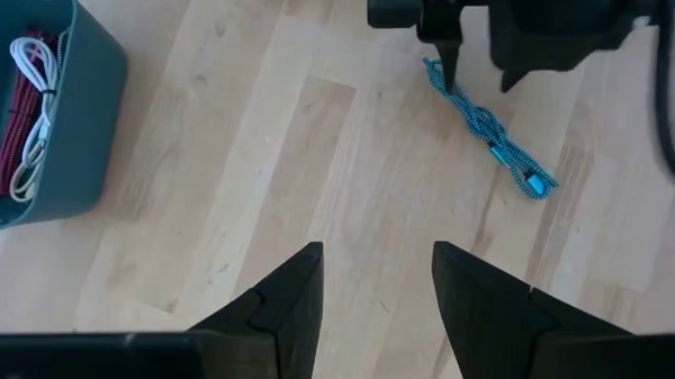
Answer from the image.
Q1. In three-dimensional space, how far apart are point (366, 357) and point (471, 326), in cm? No need to be exact. Just the number.
A1. 26

Q2. Give the 3D distance separating point (314, 328) and point (300, 227). In cm, please. No need to be exact. Just the number.
A2. 24

Q3. What's the depth of point (295, 133) in this frame, in cm? No need to be exact. Just the number.
A3. 34

Q4. What distance is point (300, 227) from the camera at, in cm? No need to be exact. Just the number.
A4. 33

Q5. So how far away from us is point (366, 357) in this picture, in cm? No need to be exact. Just the number.
A5. 31

Q6. How far is it from point (316, 307) over to point (295, 133), in cm? No need to be exact. Just the number.
A6. 26

Q7. Camera-wise, point (316, 307) or point (509, 253), which is closer?
A7. point (316, 307)

